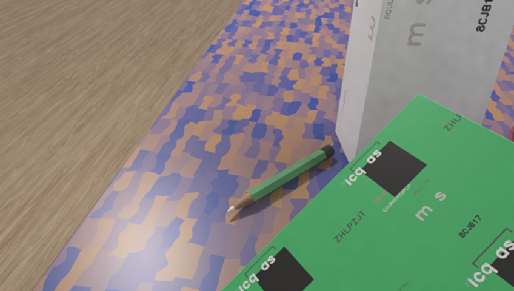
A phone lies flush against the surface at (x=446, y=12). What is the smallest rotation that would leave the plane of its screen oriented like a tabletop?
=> 90 degrees.
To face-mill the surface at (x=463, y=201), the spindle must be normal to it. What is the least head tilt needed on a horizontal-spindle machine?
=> 53 degrees.
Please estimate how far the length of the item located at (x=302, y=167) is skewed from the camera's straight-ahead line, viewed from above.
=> 42 degrees.
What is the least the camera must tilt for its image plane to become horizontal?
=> 59 degrees.
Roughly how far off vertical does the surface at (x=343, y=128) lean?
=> 0 degrees.
